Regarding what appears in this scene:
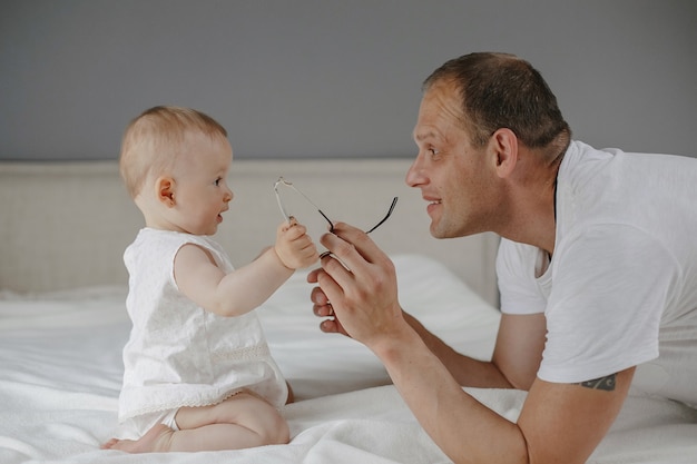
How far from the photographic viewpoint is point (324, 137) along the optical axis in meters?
3.35

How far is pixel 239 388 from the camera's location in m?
1.57

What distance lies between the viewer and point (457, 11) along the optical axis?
330 cm

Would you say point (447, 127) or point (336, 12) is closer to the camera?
point (447, 127)

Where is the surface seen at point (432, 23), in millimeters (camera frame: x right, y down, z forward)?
(305, -755, 3305)

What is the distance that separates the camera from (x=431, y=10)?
130 inches

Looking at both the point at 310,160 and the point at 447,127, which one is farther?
the point at 310,160

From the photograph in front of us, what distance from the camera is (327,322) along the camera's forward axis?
5.43ft

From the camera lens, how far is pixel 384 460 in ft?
4.48

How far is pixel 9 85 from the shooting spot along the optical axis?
3260mm

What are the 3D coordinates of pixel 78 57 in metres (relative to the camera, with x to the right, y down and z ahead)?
(-0.97, -0.63, 3.27)

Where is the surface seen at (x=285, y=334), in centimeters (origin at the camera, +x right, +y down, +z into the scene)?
(-16, 27, 237)

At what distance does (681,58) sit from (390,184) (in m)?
1.13

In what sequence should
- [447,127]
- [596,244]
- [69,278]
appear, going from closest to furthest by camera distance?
[596,244] → [447,127] → [69,278]

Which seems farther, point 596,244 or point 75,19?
point 75,19

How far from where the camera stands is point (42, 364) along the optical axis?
6.78 feet

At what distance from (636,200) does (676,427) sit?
1.50ft

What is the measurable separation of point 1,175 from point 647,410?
236 cm

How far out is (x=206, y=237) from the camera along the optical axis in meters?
1.62

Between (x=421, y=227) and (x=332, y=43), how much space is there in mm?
745

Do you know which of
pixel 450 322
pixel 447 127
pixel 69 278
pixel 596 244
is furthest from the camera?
pixel 69 278

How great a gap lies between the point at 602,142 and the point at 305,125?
1086mm

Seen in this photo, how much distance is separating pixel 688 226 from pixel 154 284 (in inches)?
34.1
